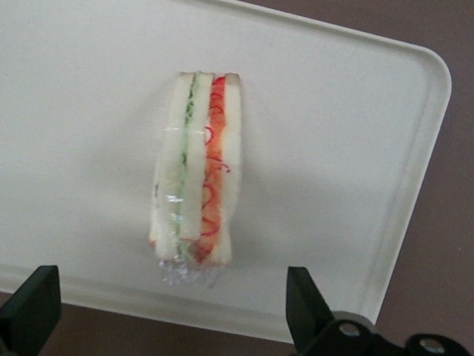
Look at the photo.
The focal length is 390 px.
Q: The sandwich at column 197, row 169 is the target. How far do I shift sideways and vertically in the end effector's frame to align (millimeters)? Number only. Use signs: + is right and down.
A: 8, -29
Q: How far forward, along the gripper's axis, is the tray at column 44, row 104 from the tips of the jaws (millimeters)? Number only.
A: 149
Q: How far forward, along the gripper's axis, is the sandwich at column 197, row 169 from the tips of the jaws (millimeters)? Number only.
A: 73
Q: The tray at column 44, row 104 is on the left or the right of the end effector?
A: left
